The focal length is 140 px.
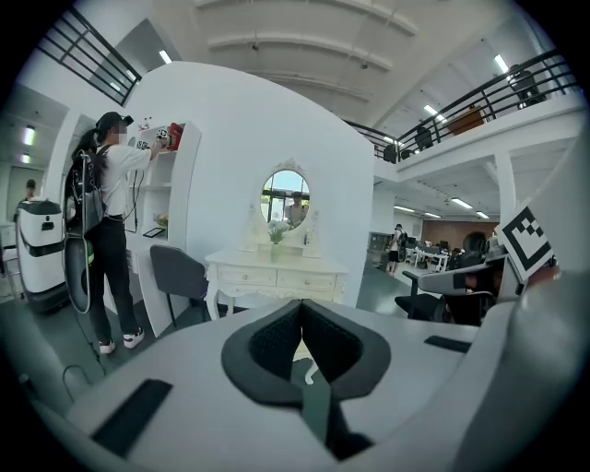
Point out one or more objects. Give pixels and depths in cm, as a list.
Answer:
- curved white wall (230, 156): 114.3 cm

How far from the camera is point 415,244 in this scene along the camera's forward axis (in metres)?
4.498

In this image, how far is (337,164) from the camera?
1.238 metres

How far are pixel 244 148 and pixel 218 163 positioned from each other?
0.283 meters

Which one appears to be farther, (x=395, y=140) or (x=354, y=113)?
(x=354, y=113)

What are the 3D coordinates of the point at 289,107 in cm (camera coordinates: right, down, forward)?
(-7.5, -129.5, 112.8)

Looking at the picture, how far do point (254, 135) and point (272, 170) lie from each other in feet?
1.358

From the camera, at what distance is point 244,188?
1.186m

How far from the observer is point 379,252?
12.987 feet

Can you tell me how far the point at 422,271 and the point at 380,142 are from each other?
459.3cm

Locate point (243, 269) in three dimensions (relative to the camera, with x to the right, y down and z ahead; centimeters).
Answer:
(-33.8, 22.8, 85.1)

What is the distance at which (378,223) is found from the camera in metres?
4.058

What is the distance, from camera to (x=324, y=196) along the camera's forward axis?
4.111 feet

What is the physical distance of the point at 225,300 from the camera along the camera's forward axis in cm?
130.6

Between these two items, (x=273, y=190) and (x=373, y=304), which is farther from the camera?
(x=373, y=304)

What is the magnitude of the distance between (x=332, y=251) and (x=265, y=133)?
4.285 ft

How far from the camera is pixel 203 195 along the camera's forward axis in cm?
116.7

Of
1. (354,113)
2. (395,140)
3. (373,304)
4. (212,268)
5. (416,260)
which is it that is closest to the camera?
(212,268)
